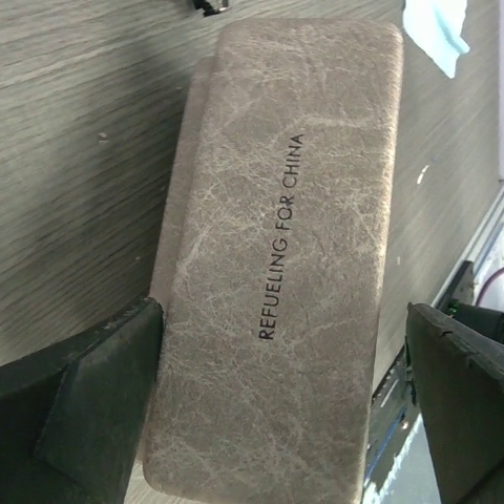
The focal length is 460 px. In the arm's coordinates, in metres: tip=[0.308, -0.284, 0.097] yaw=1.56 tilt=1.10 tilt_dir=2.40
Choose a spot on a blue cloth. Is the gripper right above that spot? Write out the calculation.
Blue cloth: pixel (425, 23)
Where the gripper would land: (283, 309)
Gap right in the image ~ 0.296 m
Gap up in the image ~ 0.185 m
Image right, in the arm's axes = (cos(yaw), sin(yaw)) = (cos(1.56), sin(1.56)) = (0.011, 1.000)
Image up, in the arm's axes = (-sin(yaw), cos(yaw)) = (-1.000, 0.011)
Move = gap right * image right + gap up * image up = 0.296 * (0.011, 1.000) + 0.185 * (-1.000, 0.011) = (-0.182, 0.298) m
Goal = tip + move = (0.308, -0.284) + (-0.182, 0.298) = (0.126, 0.014) m
Length of the move = sqrt((-0.182)**2 + 0.298**2) = 0.349 m
Lined up (within 0.02 m)? 0.349 >= 0.02, so no
